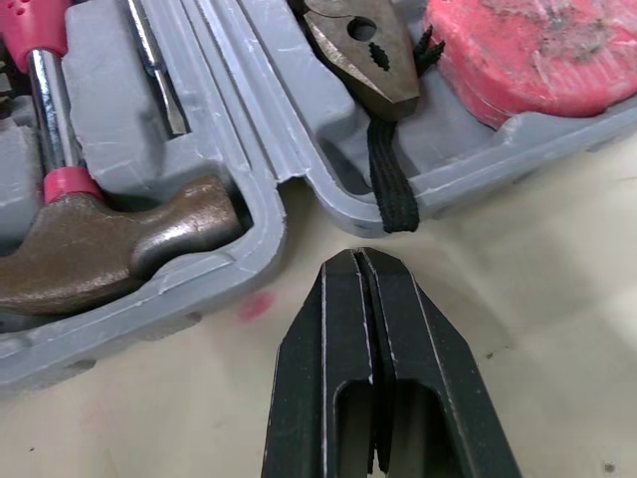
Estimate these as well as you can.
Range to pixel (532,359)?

Depth: 3.7 inches.

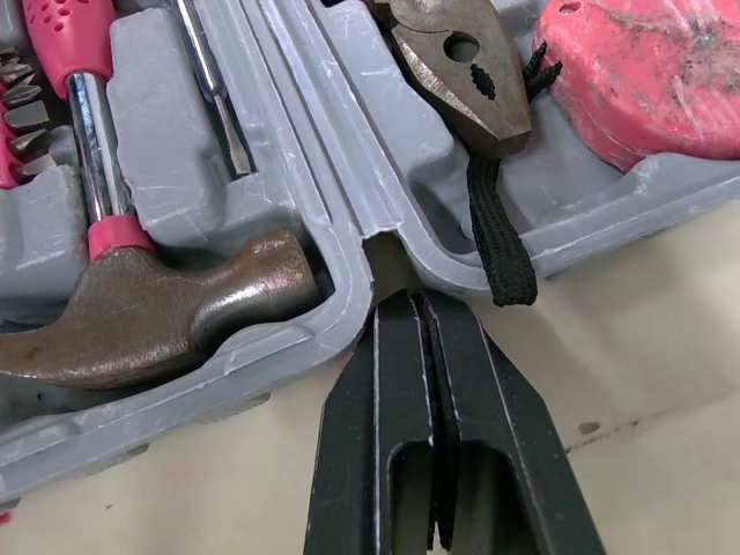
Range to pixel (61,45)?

Depth: 4.6 inches.

